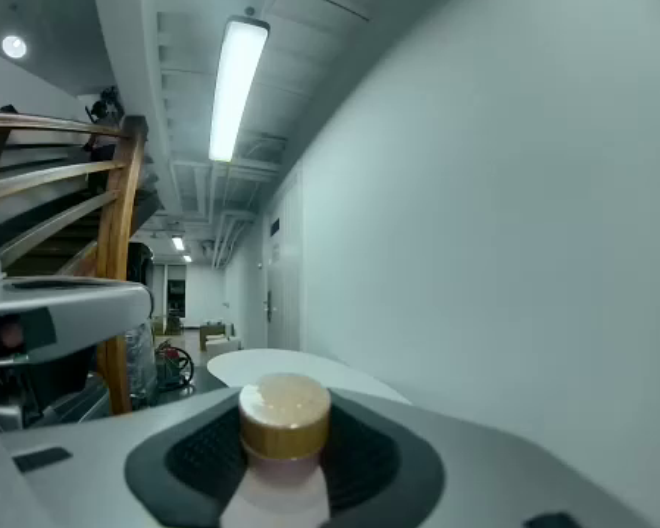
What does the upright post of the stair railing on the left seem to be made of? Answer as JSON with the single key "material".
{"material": "wood"}
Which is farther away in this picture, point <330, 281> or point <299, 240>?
The farther one is point <299, 240>.
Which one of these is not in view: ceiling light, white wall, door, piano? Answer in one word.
Piano
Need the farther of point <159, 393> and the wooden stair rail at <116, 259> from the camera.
Point <159, 393> is further.
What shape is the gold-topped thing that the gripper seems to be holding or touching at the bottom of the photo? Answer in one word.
Cylinder
